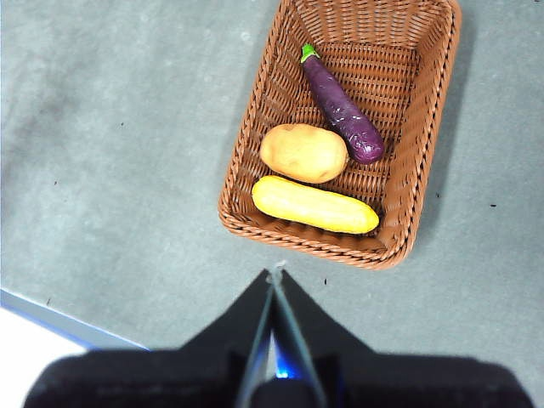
Compute the depth of point (95, 306) in camera coordinates. No need to be exact. Say it as you would aloud. Answer: Four hundred sixty-four millimetres.
whether point (365, 142) is farther from the viewer than point (114, 106)
(yes/no) Answer: No.
How far off is point (373, 193) from whoever took this picture? No need to be exact. Say it as you would aloud. Answer: Four hundred nine millimetres.
What's the distance from my viewpoint to point (95, 234)? No need to be exact. Say it as you would aloud. Answer: Four hundred eighty-nine millimetres.
Estimate how far from the lens point (162, 167) is. No need to be exact. Say it as you would aloud. Answer: Four hundred ninety-one millimetres.
Checking: how far is point (7, 245) from point (95, 234)? No need to be exact. Say it as you would aloud. Answer: One hundred thirty-six millimetres.
Estimate the real-world distance between point (114, 106) and point (365, 142). No need to be exact. Say it as you would aloud. Answer: Three hundred fifty-five millimetres.
